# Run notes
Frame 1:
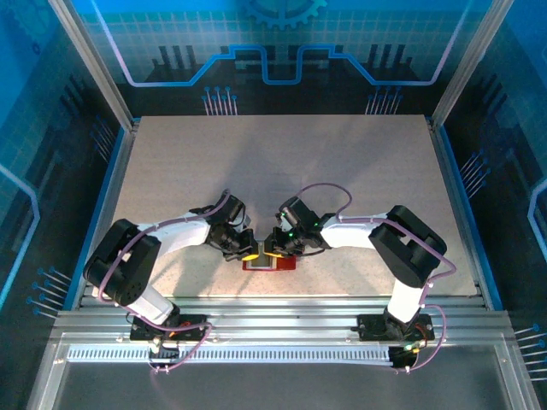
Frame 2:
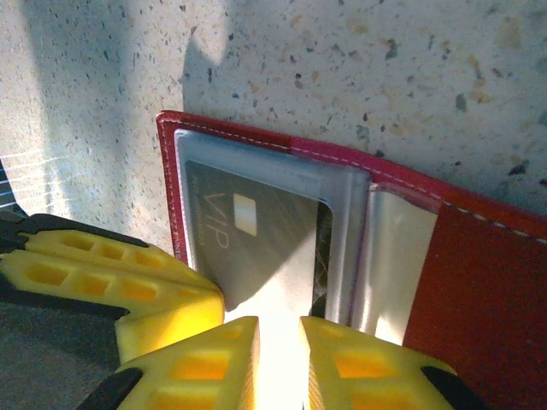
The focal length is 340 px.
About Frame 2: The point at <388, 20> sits 6.5 centimetres from the camera.
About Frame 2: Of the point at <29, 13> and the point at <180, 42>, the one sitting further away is the point at <29, 13>.
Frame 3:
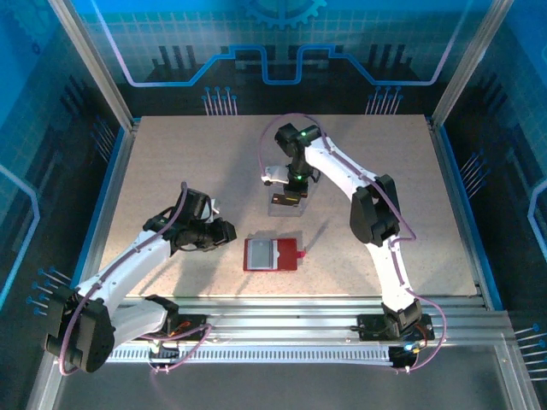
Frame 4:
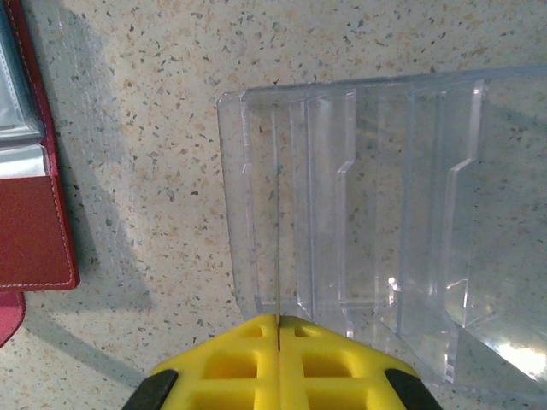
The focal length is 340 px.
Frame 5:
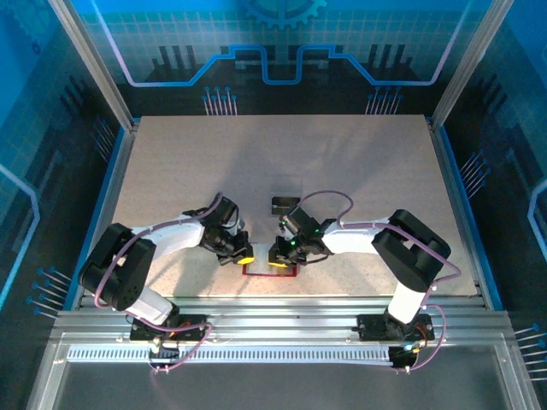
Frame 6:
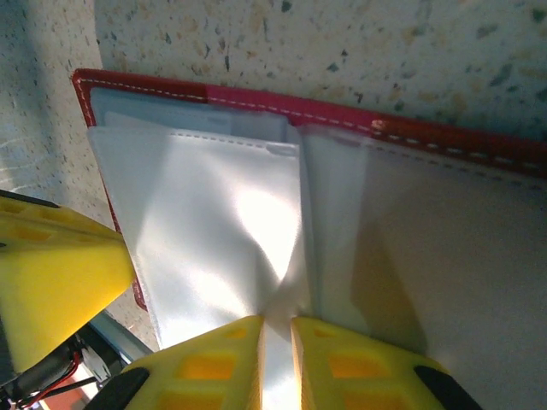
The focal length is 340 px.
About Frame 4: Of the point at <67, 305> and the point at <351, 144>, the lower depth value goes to the point at <351, 144>.
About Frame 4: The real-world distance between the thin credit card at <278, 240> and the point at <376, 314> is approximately 6.5 centimetres.
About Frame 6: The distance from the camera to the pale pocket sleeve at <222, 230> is 9.0 centimetres.
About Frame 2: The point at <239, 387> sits 5.8 centimetres from the camera.
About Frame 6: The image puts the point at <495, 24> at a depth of 4.3 centimetres.
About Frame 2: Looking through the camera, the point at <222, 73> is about 10.0 centimetres away.
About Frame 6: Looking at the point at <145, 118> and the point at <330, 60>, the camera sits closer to the point at <330, 60>.
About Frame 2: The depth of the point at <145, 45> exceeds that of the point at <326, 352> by 5.5 centimetres.
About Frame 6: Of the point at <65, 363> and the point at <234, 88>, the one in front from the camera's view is the point at <234, 88>.
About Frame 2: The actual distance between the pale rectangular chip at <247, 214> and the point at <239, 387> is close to 4.6 centimetres.
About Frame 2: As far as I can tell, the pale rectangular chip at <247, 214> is 9.3 centimetres from the camera.
